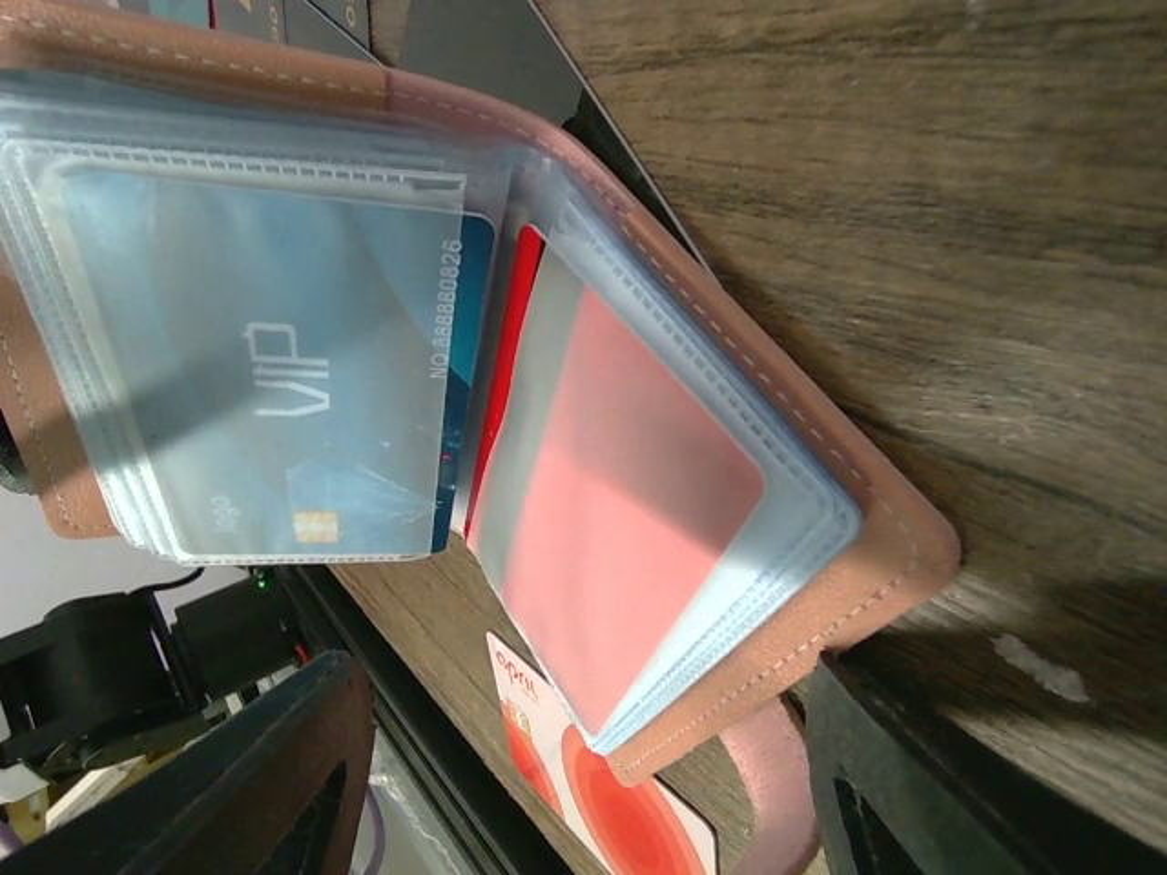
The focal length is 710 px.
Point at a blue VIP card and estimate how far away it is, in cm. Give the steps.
Position in the image: (289, 332)
Edges: (105, 357), (465, 399)
Span in the image = sqrt((465 - 105)**2 + (399 - 357)**2) = 362 px
Physical span ~ 5.3 cm
Depth = focal length * physical span / span in the image = 710 * 5.3 / 362 = 10.4 cm
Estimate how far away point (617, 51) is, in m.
0.090
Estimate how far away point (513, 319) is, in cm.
11.4
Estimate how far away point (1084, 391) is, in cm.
6.1
